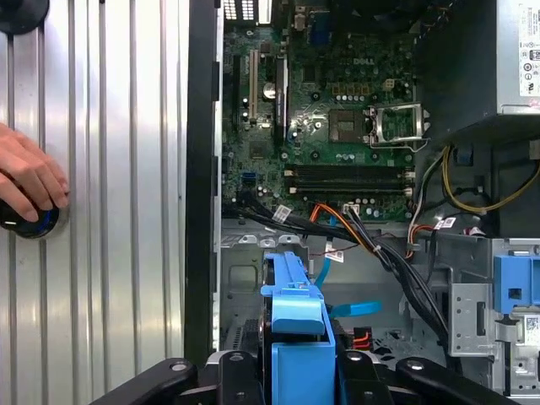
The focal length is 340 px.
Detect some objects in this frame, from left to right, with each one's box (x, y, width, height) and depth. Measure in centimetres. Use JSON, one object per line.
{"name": "green motherboard", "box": [222, 27, 193, 194], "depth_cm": 42.0}
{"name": "black cable bundle", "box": [224, 192, 237, 181], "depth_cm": 32.3}
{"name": "grey power supply", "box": [416, 0, 124, 143], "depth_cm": 30.4}

